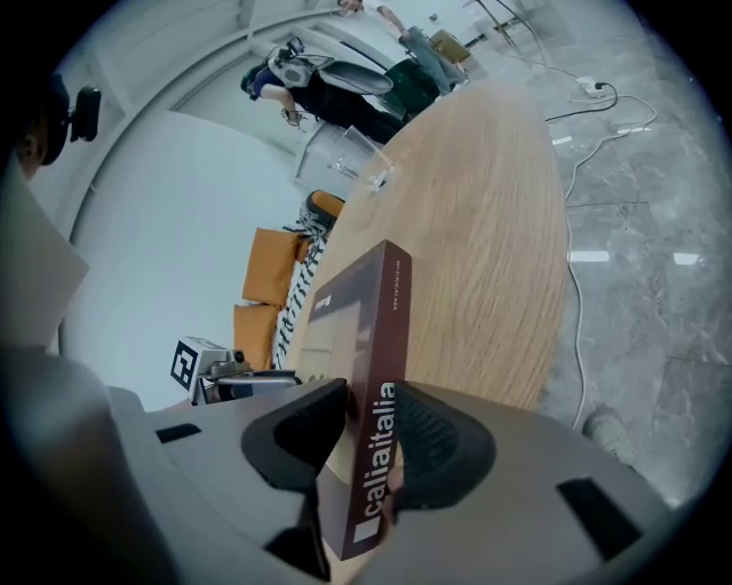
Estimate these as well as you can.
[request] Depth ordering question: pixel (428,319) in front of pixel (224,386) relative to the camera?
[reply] yes
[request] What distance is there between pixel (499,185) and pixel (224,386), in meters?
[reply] 0.316 meters
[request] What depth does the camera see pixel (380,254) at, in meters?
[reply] 0.123 meters
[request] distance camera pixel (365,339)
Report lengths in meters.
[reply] 0.108 meters
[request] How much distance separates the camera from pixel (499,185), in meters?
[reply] 0.089 meters
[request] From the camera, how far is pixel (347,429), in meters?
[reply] 0.095 meters
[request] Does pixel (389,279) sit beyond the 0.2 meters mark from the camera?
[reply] no
